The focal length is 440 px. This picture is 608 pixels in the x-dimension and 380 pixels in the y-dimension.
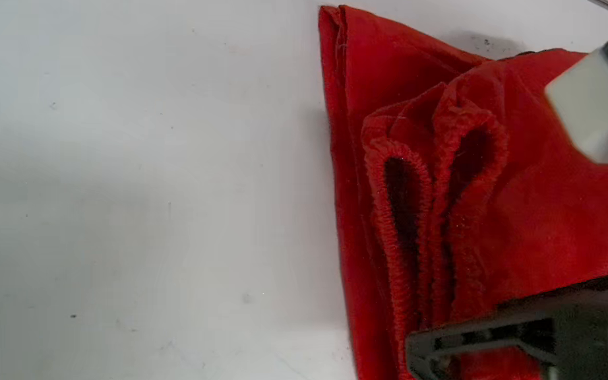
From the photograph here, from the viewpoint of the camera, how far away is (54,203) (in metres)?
0.172

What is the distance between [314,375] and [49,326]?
11.6cm

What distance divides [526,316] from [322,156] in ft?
0.455

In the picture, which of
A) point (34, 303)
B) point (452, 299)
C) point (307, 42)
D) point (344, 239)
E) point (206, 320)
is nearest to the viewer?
point (34, 303)

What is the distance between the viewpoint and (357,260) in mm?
236

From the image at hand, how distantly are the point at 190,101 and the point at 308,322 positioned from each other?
0.118m

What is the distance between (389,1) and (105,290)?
11.07 inches

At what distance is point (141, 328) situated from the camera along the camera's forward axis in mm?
174

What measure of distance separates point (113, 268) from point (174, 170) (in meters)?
0.051

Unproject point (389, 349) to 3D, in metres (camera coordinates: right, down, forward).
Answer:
(0.041, 0.074, 0.225)

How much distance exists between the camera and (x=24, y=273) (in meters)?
0.159

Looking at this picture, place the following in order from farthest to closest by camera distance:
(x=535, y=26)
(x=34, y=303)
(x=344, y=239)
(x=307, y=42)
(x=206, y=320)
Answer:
(x=535, y=26) > (x=307, y=42) > (x=344, y=239) > (x=206, y=320) > (x=34, y=303)

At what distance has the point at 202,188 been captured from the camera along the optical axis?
20.9 centimetres

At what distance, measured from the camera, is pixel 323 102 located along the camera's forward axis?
0.270m

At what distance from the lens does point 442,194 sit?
0.218 m

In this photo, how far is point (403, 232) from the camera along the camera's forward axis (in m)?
0.221

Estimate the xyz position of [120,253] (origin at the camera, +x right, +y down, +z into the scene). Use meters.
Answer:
(-0.077, 0.024, 0.180)

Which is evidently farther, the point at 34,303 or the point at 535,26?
the point at 535,26

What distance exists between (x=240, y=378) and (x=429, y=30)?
11.27 inches

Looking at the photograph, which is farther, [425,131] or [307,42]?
[307,42]

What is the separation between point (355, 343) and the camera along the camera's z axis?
221 millimetres

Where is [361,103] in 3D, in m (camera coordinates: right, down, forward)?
(0.034, -0.049, 0.273)

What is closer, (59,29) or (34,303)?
(34,303)
